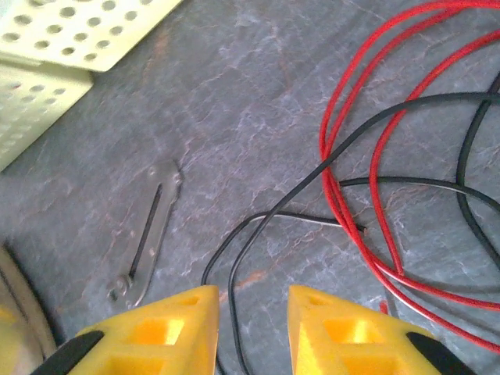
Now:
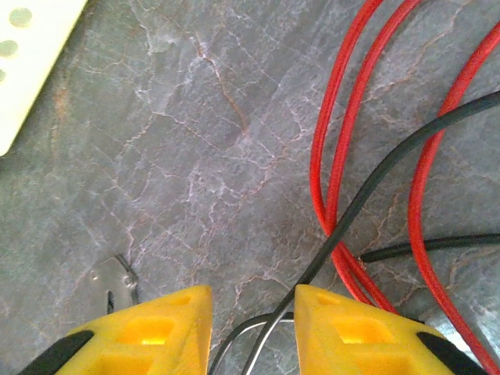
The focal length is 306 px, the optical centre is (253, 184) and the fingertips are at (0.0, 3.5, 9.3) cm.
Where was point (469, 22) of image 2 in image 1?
[432, 54]
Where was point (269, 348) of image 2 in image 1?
[264, 237]
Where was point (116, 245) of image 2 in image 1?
[173, 152]
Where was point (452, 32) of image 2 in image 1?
[423, 57]
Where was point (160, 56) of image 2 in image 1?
[243, 29]
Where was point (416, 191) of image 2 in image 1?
[379, 146]
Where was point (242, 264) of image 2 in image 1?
[262, 178]
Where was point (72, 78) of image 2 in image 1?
[174, 28]
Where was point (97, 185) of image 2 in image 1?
[172, 107]
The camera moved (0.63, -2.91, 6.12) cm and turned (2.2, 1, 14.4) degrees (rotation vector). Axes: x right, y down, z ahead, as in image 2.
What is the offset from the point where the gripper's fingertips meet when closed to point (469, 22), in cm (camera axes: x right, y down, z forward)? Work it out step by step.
Same point in image 1: (432, 54)
Lens distortion: small
With the camera's turn undone = (432, 54) rotated by (-2.2, -1, -14.4) degrees = (387, 30)
Shift in x = 387 - 469 = -82 px
Pixels from centre = 387 - 253 = 134 px
Depth = (focal length * move right - pixels from centre * move ahead) / shift = (306 * 0.63 - 134 * 6.12) / (-82) = (192.78 - 820.08) / (-82) = -627.3 / (-82) = 7.6 cm
Right of the camera = (x - centre x) * depth / focal length = (469 - 253) * 7.6 / 306 = 5.4 cm
Down from the camera = (y - centre y) * depth / focal length = (22 - 184) * 7.6 / 306 = -4.0 cm
From the fingertips = (right, down, depth) - fingertips = (5.4, -4.0, 7.6) - (0.0, 3.5, 9.3) = (5.4, -7.5, -1.7) cm
If I closed now, would that point be between the fingertips? no
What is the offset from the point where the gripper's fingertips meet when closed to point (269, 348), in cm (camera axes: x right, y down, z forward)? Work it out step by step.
Same point in image 1: (264, 237)
Lens distortion: small
With the camera's turn undone = (264, 237) rotated by (-2.2, -1, -14.4) degrees = (273, 245)
Shift in y = 245 - 348 = -103 px
Pixels from centre = 245 - 184 = 61 px
Depth = (focal length * move down - pixels from centre * move ahead) / shift = (306 * (-2.91) - 61 * 6.12) / (-103) = (-890.46 - 373.32) / (-103) = -1263.78 / (-103) = 12.3 cm
Right of the camera = (x - centre x) * depth / focal length = (269 - 253) * 12.3 / 306 = 0.6 cm
Down from the camera = (y - centre y) * depth / focal length = (348 - 184) * 12.3 / 306 = 6.6 cm
From the fingertips = (right, down, depth) - fingertips = (0.6, 6.6, 12.3) - (0.0, 3.5, 9.3) = (0.6, 3.1, 3.0) cm
If I closed now, would that point be between the fingertips? no
